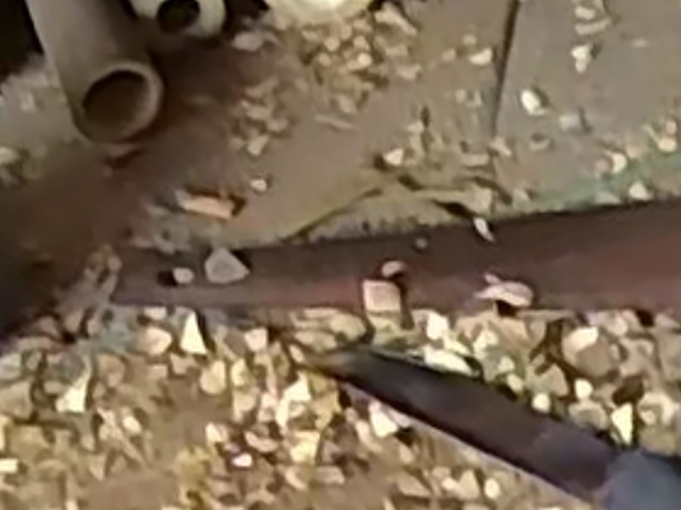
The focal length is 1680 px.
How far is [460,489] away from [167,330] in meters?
0.174

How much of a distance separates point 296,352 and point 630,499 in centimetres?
17.9

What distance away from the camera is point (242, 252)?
84.7 cm

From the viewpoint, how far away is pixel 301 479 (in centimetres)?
73.9

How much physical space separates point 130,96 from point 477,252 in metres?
0.229

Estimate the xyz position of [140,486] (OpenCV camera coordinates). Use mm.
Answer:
(-87, 101, 747)

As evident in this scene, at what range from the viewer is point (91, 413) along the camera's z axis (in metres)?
0.782

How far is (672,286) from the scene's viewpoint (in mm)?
784

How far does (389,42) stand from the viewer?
3.216 ft

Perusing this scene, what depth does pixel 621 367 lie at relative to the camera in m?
0.756

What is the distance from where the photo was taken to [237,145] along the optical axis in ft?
3.050

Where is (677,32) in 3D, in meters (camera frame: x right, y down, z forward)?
(0.193, -0.127, 0.948)

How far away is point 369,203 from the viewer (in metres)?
0.877

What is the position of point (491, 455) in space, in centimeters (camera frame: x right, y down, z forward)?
(6.6, 8.7, 73.2)

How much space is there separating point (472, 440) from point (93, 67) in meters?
0.318

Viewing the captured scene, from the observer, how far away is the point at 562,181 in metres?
0.872

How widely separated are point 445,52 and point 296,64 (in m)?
0.087
